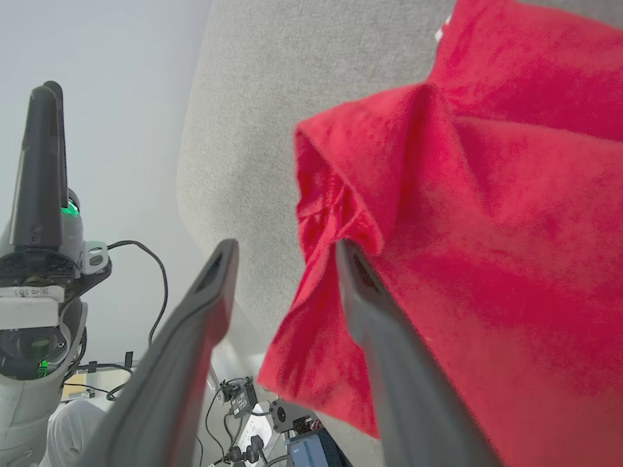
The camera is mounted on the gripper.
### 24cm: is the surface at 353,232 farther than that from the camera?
no

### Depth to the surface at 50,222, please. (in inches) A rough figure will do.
7in

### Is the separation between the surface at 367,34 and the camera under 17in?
yes

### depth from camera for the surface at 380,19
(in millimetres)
180mm

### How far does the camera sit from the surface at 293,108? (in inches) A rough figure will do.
9in

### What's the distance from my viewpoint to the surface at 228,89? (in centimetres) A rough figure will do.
32cm

